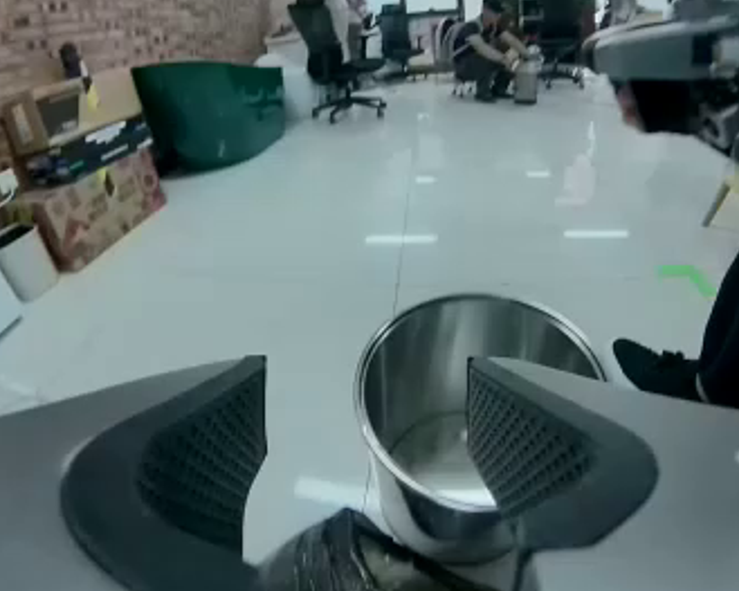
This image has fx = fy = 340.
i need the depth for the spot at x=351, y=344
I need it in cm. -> 78.4
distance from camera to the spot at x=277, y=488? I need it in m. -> 0.558
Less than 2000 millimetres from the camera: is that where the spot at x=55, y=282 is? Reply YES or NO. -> YES.
